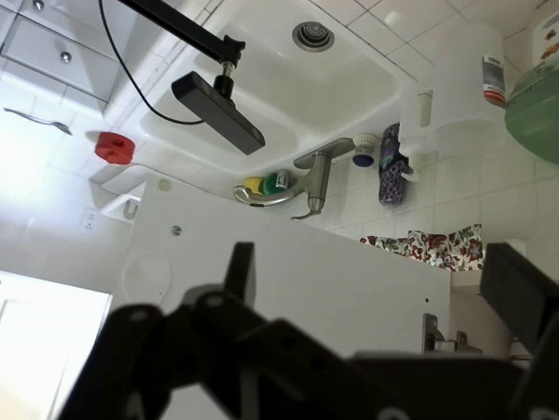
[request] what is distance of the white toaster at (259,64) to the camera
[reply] no white toaster in view
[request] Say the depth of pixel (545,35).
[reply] 0.653 m
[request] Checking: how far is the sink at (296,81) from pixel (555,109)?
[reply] 0.786 m
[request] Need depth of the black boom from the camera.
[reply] 0.571 m
